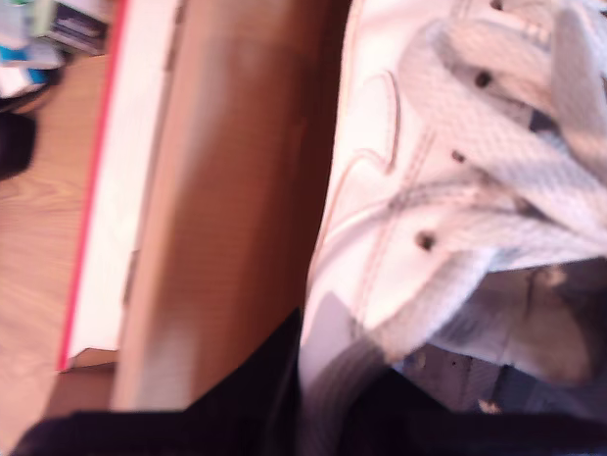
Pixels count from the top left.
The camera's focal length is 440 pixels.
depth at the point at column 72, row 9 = 0.384 meters
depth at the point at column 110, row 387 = 0.338 meters
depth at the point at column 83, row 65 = 0.441 meters
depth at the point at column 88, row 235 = 0.332 meters
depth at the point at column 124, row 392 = 0.167 meters
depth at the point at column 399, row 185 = 0.091 meters
